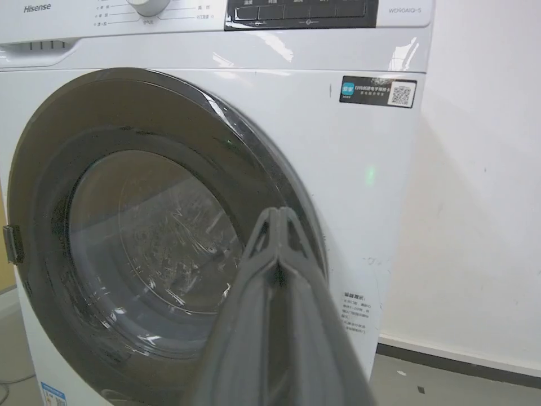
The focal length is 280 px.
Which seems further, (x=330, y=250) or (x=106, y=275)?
(x=106, y=275)

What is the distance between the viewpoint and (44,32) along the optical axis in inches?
14.21

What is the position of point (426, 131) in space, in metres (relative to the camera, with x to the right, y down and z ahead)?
(0.392, -0.180, 0.678)

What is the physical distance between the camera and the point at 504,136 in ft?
2.074

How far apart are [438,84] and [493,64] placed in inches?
4.76

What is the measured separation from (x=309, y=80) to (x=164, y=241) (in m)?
0.309

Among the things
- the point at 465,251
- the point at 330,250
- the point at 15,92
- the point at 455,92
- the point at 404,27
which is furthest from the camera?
the point at 465,251

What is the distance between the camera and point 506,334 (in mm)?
741

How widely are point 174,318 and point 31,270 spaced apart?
0.770 feet

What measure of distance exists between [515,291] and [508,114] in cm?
47.1

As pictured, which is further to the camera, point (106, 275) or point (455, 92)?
point (455, 92)

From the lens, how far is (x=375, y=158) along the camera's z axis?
0.886 feet

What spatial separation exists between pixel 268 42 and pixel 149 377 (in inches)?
18.55

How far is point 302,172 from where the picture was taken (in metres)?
0.295

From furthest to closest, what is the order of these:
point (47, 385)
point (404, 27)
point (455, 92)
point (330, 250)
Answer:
point (455, 92) > point (47, 385) > point (330, 250) > point (404, 27)

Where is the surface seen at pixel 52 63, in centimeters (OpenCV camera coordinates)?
(-30.0, -19.2, 36.6)

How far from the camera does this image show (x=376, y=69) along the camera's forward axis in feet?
0.833

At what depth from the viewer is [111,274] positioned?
0.465m

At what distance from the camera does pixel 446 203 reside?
707 millimetres

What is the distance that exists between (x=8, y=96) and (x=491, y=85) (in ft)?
3.077

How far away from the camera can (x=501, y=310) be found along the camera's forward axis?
0.731 m

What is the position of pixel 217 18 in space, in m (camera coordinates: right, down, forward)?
(-0.057, -0.198, 0.291)

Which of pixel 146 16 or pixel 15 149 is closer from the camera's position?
pixel 146 16
